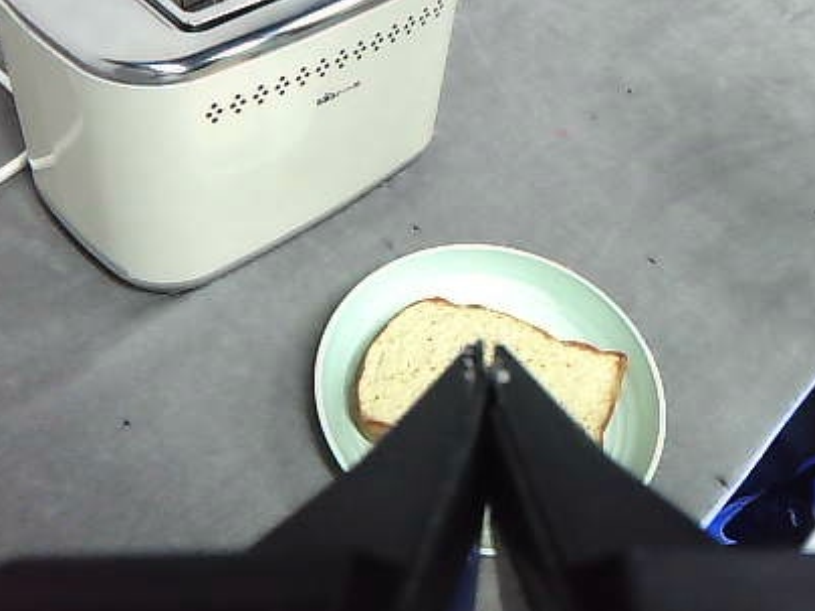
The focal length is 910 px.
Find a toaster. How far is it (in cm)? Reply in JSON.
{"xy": [212, 99], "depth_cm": 44.3}
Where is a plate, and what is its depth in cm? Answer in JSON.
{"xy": [525, 285], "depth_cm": 58.7}
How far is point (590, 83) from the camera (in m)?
0.759
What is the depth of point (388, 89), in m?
0.549
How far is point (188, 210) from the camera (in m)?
0.489
